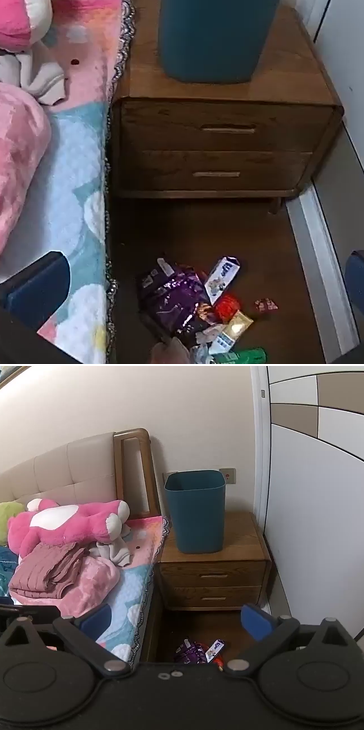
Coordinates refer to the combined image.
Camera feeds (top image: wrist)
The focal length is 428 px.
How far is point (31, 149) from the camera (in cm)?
57.6
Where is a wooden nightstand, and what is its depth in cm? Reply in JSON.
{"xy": [230, 115], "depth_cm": 86.5}
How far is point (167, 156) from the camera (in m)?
0.944
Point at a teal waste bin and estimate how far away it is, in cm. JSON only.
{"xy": [221, 1], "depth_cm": 68.0}
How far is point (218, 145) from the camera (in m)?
0.940
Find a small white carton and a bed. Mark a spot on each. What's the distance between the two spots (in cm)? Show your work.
Small white carton: pixel (221, 275), depth ≈ 98.8 cm
Bed: pixel (76, 161), depth ≈ 65.3 cm
Difference across the image ≈ 37.0 cm
Depth difference = 98.8 − 65.3 = 33.5 cm
Total distance = √(difference across the image² + depth difference²) = √(37.0² + 33.5²) = 49.9 cm
